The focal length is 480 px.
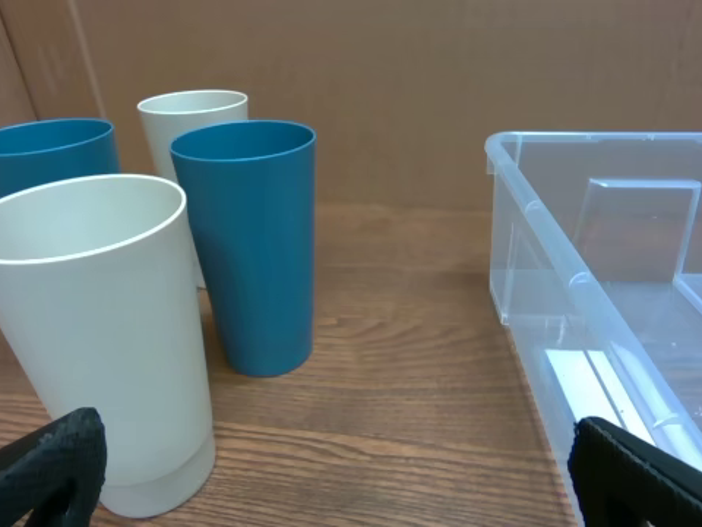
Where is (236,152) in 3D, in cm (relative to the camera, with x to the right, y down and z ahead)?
(-8.1, -7.8, 33.3)

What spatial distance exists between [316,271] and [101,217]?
10.07 inches

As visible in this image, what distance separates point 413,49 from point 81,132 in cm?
35.2

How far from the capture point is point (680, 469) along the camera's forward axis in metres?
0.071

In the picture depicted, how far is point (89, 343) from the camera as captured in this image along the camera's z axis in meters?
0.186

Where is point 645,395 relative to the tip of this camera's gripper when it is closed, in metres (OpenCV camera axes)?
(0.086, 0.004, 0.040)

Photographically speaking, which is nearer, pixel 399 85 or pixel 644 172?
pixel 644 172

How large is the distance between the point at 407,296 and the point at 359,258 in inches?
3.36

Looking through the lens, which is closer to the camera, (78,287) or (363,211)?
(78,287)

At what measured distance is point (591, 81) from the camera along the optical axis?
20.32 inches

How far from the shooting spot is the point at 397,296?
43.5 centimetres

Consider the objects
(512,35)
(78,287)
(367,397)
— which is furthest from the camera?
(512,35)

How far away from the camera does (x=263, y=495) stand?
0.264 m

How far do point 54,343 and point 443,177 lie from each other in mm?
493

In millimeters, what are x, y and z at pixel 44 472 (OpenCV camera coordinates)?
(-49, 33, 75)

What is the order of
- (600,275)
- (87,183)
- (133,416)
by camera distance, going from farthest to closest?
(600,275), (87,183), (133,416)

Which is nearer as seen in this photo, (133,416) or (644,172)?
(133,416)

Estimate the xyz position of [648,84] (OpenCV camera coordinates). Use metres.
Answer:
(0.319, -0.192, 0.511)

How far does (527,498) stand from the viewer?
261 millimetres

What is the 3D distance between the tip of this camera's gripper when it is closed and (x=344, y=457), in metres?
0.208

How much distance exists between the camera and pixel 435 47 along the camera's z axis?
521mm

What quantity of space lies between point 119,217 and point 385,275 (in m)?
0.274

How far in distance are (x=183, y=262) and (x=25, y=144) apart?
0.708ft

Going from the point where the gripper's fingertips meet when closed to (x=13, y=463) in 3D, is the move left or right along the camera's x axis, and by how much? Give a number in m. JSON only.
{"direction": "left", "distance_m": 0.047}

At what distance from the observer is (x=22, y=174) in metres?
0.282

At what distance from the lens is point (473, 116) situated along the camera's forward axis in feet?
1.815

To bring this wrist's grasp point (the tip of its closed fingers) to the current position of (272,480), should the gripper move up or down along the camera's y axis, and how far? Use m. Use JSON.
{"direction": "down", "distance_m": 0.091}
